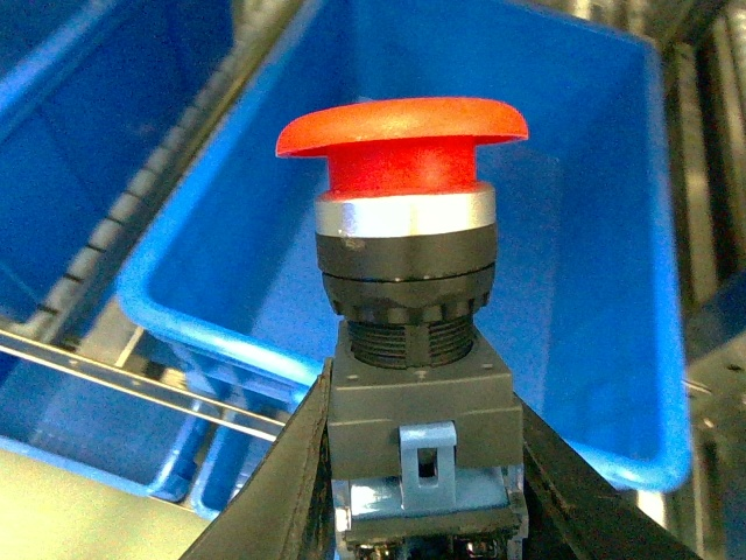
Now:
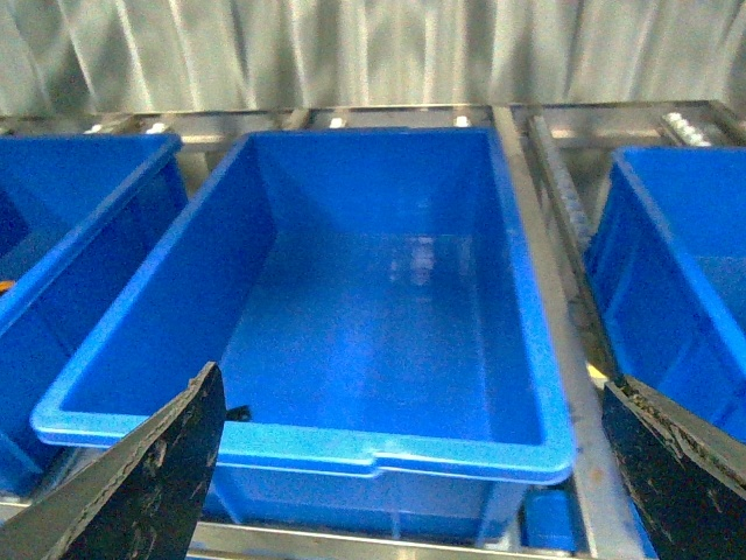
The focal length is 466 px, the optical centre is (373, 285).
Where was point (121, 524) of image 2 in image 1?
on the gripper
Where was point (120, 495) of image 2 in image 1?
on the gripper
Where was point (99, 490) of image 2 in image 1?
on the gripper
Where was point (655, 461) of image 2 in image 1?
on the gripper
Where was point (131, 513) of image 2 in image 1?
on the gripper
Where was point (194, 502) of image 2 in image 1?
on the gripper
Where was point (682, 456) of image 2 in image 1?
on the gripper
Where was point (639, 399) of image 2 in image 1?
on the gripper
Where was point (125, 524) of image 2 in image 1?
on the gripper
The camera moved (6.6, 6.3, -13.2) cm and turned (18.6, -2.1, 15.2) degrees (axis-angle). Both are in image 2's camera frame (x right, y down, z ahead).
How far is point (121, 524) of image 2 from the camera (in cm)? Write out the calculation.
In image 1: it moves with the camera, so can't triangulate
Estimated depth ~ 6.8 cm
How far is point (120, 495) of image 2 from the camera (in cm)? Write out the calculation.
In image 1: it moves with the camera, so can't triangulate
Estimated depth ~ 6.7 cm
